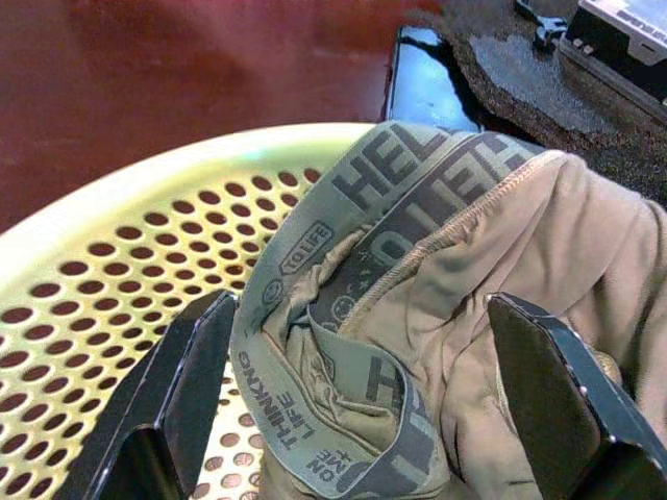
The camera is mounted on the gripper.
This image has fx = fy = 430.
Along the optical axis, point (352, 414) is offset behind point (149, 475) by 12.6 centimeters.
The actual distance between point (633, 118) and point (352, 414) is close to 32.9 centimeters.
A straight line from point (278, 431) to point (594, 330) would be 14.1 centimeters long.
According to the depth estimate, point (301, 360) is 21.3 centimeters from the camera.
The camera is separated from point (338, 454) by 18.2 centimeters.
